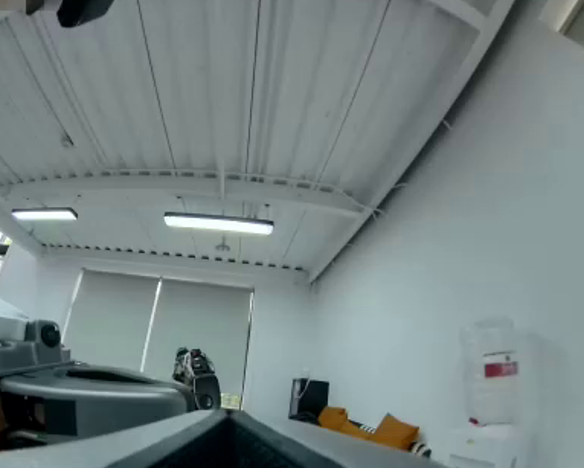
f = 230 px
In terms of distance to the camera, which is greater: the spot at pixel (378,278) or the spot at pixel (101,398)?
A: the spot at pixel (101,398) B: the spot at pixel (378,278)
B
So how far away from us is the spot at pixel (301,195) in this picture?
A: 1.57 metres B: 0.97 metres C: 2.53 metres
C
Could you work out the distance between the spot at pixel (55,127) and the spot at pixel (195,272)?
A: 1.40 metres B: 2.97 metres C: 0.66 metres
B
